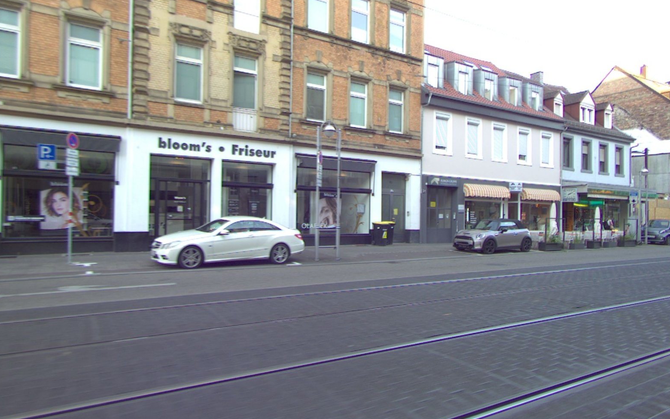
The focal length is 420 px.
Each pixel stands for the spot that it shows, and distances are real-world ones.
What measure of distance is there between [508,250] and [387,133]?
24.5 feet

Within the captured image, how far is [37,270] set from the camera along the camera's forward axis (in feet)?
32.9

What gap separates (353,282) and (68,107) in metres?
11.2

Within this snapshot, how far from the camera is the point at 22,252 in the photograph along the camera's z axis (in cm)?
1257

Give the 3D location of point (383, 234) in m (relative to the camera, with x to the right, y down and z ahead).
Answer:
(2.21, 1.13, 19.64)

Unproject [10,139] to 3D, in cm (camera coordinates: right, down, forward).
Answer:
(-987, -204, 1236)

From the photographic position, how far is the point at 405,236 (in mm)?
21548

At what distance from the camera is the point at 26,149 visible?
13.3 m

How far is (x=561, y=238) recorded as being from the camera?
22898 millimetres

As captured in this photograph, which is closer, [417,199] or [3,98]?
[3,98]

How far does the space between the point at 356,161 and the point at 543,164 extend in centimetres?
1484

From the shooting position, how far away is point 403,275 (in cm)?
954

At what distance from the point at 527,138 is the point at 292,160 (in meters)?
16.6

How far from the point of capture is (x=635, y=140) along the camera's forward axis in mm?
40698

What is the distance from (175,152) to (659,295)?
13979mm

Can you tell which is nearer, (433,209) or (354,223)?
(354,223)

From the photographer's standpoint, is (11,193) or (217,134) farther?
(11,193)

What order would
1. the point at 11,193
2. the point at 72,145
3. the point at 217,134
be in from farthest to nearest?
the point at 11,193 → the point at 217,134 → the point at 72,145

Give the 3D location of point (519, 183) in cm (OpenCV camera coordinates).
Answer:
(1090, -147, 2568)

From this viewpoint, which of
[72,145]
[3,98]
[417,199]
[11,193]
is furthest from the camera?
[417,199]

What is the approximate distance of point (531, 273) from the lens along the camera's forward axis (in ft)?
34.6

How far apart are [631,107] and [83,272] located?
155 feet

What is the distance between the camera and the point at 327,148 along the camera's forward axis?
61.6ft
